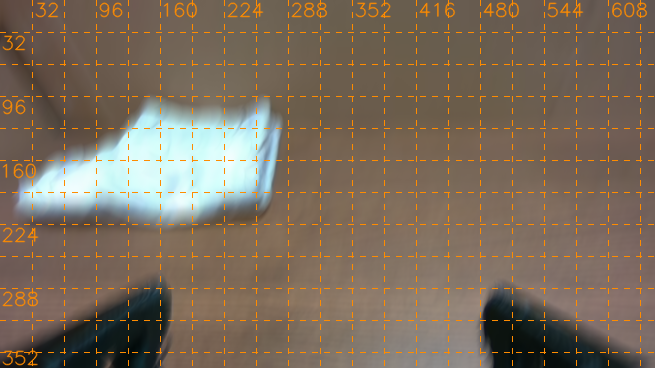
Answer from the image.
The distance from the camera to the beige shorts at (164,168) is 42 cm.
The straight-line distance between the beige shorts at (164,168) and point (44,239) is 14 cm.
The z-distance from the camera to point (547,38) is 51 cm.
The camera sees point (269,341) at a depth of 25 cm.
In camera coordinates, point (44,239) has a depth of 36 cm.
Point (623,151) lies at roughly 49 cm from the camera.
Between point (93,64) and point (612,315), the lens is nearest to point (612,315).
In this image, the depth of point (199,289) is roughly 30 cm.
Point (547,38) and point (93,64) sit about 73 cm from each other.
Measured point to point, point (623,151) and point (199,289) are 61 cm apart.
